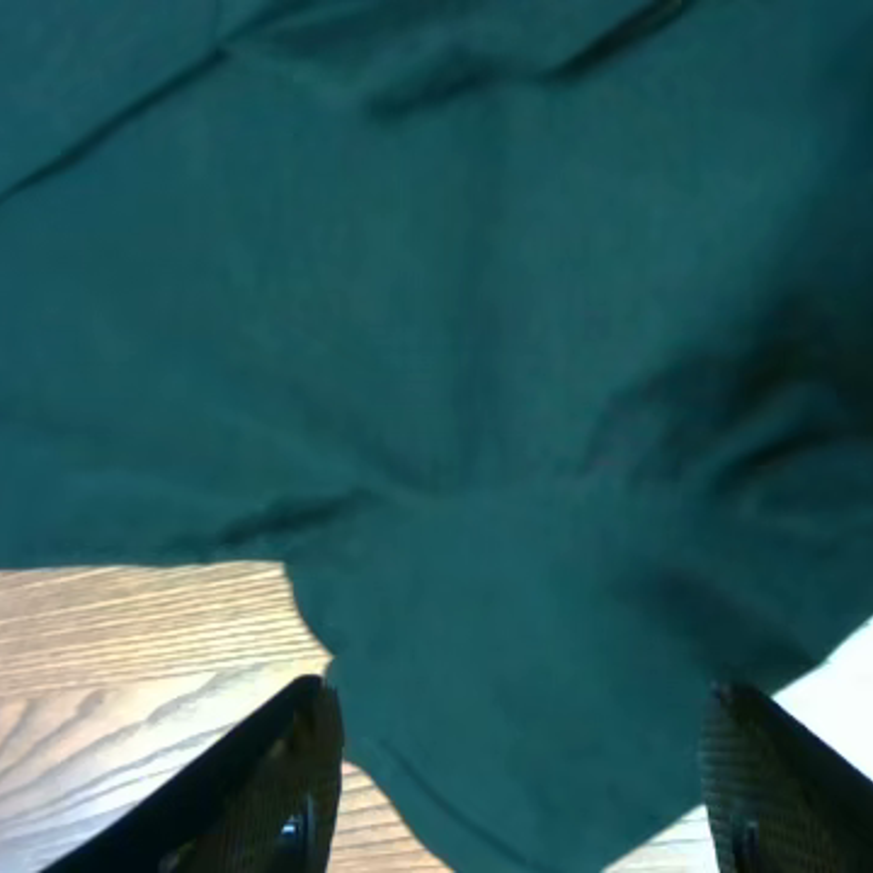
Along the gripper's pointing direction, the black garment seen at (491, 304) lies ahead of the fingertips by 15 cm.
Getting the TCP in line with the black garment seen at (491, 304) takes 1 cm to the left and 1 cm up.
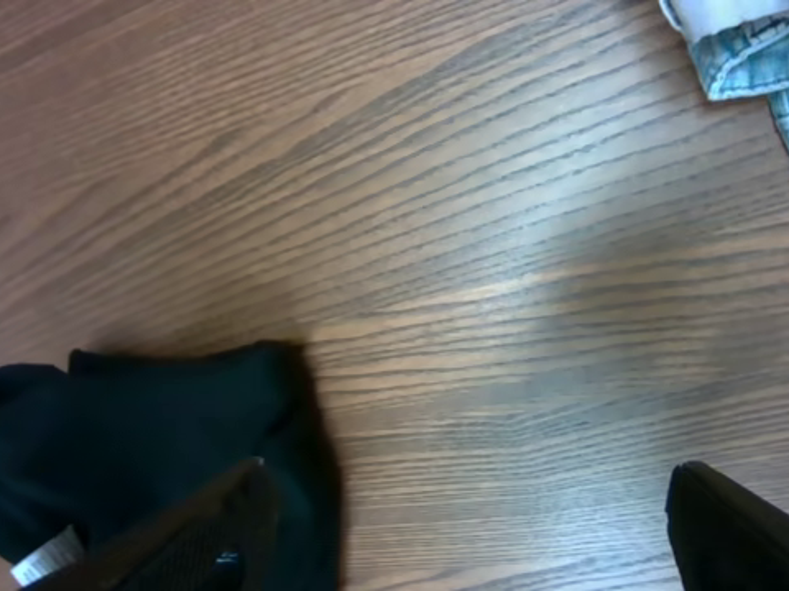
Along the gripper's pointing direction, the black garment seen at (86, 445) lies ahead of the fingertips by 17 cm.
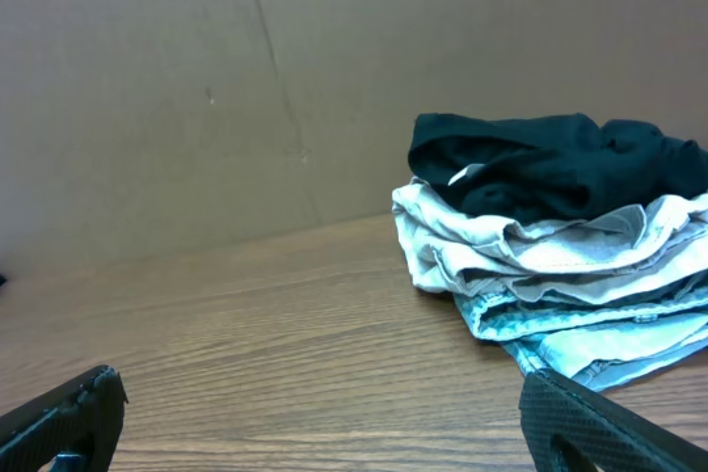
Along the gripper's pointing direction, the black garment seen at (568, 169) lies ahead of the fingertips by 22 cm.
